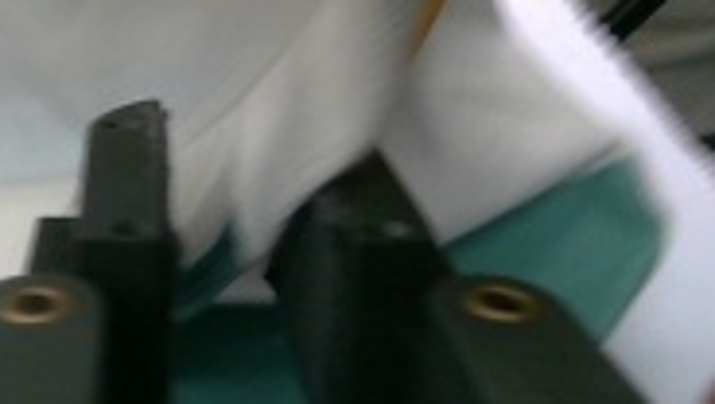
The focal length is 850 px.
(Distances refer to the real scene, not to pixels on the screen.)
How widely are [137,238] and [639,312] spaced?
155mm

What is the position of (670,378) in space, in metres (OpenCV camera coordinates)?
(0.062, 0.036, 0.192)

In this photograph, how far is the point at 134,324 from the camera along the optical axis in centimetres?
7.8

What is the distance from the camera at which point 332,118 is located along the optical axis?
0.094 m

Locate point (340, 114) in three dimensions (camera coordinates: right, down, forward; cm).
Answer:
(-0.2, -1.0, 9.4)

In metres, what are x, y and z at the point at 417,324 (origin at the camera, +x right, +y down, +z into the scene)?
(0.005, 0.011, 0.080)

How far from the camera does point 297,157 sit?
0.094 meters

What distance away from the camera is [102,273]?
7.6cm

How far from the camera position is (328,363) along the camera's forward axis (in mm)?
83

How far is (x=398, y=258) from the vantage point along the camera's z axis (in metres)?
0.080

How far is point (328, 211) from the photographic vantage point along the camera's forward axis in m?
0.084

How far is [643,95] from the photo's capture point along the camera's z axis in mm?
271

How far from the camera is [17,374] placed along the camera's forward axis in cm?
5.9
